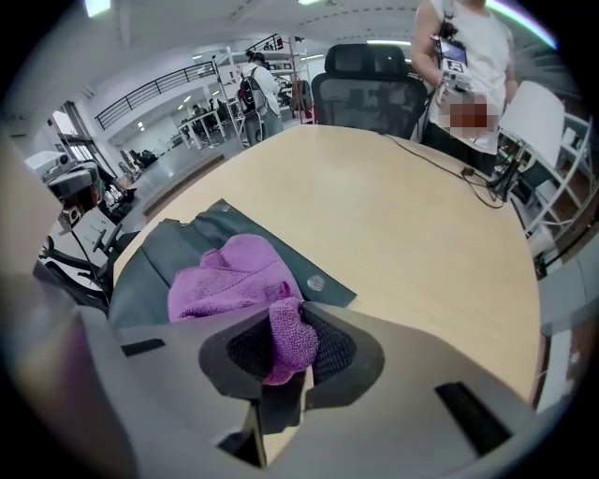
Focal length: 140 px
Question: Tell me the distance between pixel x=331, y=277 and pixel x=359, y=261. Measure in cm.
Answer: Close to 4.7 cm.

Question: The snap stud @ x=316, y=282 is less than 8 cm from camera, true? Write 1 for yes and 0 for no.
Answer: 0

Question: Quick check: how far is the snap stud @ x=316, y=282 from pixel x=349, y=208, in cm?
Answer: I'd say 14.3 cm.

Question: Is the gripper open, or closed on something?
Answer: Closed on a purple cloth.

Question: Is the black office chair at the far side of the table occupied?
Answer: No, nobody is sitting in that chair.

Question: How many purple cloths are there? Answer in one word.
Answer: One

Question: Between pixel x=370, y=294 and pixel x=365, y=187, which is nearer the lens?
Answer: Closer: pixel x=370, y=294

